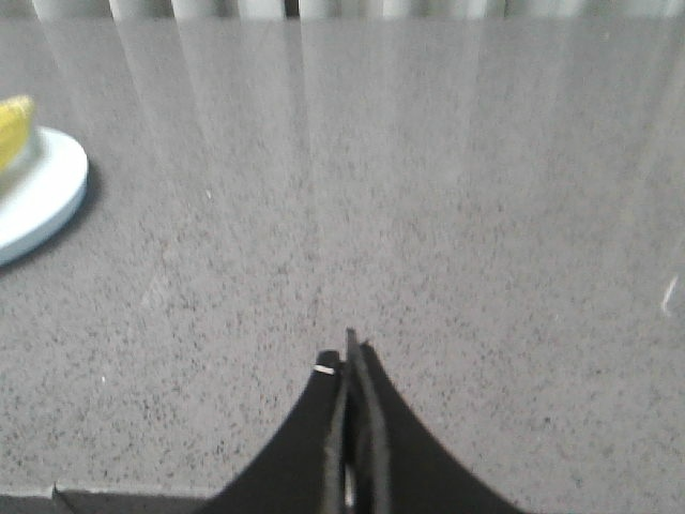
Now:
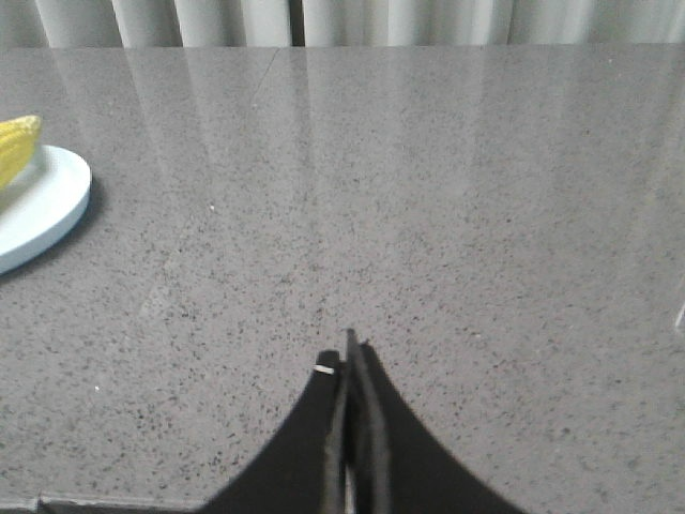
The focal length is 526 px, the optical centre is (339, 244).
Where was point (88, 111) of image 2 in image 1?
[80, 90]
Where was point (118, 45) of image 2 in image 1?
[107, 16]
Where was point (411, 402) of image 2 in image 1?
[402, 392]
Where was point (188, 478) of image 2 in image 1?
[194, 466]
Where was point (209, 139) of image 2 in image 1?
[203, 121]
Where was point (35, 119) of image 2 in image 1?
[28, 101]
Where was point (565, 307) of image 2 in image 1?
[551, 298]
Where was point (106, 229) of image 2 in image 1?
[105, 217]
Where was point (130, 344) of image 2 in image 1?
[133, 335]
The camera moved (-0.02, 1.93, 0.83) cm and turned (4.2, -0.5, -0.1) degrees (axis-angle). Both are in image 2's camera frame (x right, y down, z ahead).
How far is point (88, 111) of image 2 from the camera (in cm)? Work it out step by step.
In image 1: (80, 90)
Lens distortion: small
Corrected for the turn = (80, 90) rotated by (-4.2, 0.5, 0.1) degrees = (91, 131)
Shift in y = 131 - 111 = 20 px
Pixels from centre = 131 - 244 = -113 px
Depth = (focal length * move down - pixels from centre * move ahead) / shift = (526 * 1.93 - (-113) * 0.83) / 20 = (1015.18 - (-93.79)) / 20 = 1108.97 / 20 = 55.4 cm
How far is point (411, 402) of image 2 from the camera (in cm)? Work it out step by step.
In image 1: (402, 392)
Lens distortion: small
Corrected for the turn = (402, 392) rotated by (-4.2, 0.5, 0.1) degrees = (408, 435)
Shift in y = 435 - 402 = 33 px
Pixels from centre = 435 - 244 = 191 px
Depth = (focal length * move down - pixels from centre * move ahead) / shift = (526 * 1.93 - 191 * 0.83) / 33 = (1015.18 - 158.53) / 33 = 856.65 / 33 = 26.0 cm
